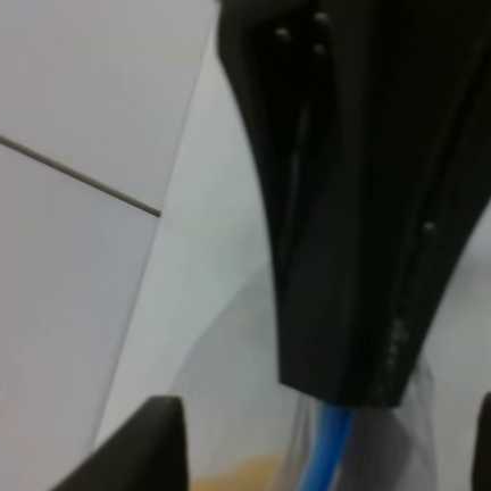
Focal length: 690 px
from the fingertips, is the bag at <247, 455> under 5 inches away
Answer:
no
